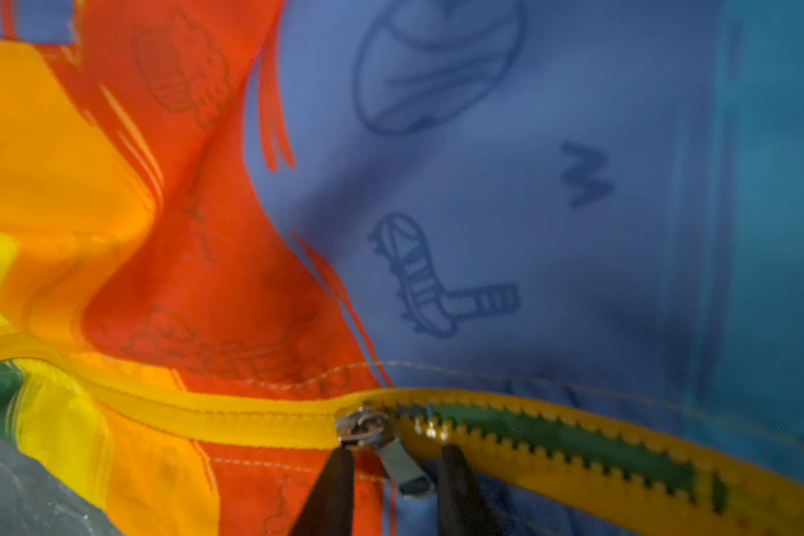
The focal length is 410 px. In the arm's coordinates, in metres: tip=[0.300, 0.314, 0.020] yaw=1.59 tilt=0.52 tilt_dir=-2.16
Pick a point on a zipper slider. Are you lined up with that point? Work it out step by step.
Zipper slider: pixel (365, 427)
Spot straight below the gripper: (387, 470)
Gap right in the picture ≈ -0.006 m
Gap up in the picture ≈ 0.008 m
Picture right, in the arm's axes = (cos(yaw), sin(yaw)) = (cos(1.59), sin(1.59)) = (-0.019, 1.000)
Picture up, in the arm's axes = (-sin(yaw), cos(yaw)) = (-1.000, -0.019)
Move = gap right × picture right + gap up × picture up = -0.006 × (-0.019, 1.000) + 0.008 × (-1.000, -0.019) = (-0.008, -0.006) m
Goal = tip + move = (0.300, 0.314) + (-0.008, -0.006) = (0.292, 0.308) m
Length of the move = √((-0.008)² + (-0.006)²) = 0.010 m
Lined up (within 0.02 m)? 0.010 < 0.02, so yes
